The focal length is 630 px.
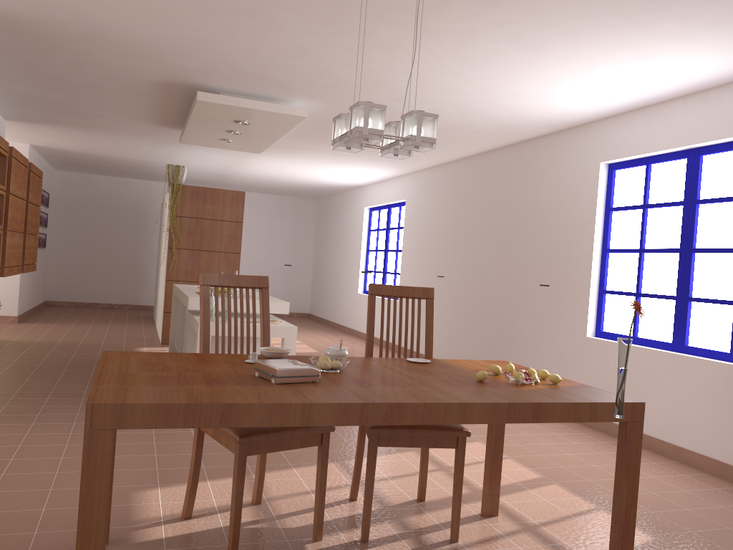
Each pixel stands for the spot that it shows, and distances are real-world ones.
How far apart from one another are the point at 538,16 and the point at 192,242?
18.6ft

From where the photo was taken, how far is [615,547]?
221cm

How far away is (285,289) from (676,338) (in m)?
9.55

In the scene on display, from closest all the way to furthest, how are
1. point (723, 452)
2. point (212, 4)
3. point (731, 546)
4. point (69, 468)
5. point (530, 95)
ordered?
point (731, 546) < point (69, 468) < point (212, 4) < point (723, 452) < point (530, 95)

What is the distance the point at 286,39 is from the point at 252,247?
925cm

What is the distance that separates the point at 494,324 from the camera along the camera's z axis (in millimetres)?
6536

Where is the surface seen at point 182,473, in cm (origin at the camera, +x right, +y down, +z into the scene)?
(-96, 103, 330)

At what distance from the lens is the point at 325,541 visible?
261cm

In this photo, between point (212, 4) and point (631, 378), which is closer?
point (212, 4)

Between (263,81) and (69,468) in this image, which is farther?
(263,81)

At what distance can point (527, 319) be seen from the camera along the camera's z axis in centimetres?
601

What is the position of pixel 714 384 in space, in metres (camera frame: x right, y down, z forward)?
(2.22, 0.70, 4.05)

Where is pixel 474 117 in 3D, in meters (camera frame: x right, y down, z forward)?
(0.93, -1.35, 5.45)

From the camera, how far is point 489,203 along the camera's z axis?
6.80 meters

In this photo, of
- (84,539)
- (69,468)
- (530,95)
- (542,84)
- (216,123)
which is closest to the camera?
(84,539)

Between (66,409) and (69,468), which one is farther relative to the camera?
(66,409)

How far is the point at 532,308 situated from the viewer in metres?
5.94

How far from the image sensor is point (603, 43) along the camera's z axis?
141 inches

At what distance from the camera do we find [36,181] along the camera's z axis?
7274 millimetres

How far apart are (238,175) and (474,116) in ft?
19.1

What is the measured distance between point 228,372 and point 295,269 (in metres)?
11.1

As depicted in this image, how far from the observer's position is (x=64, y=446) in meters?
3.59

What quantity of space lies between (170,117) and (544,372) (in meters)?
5.10
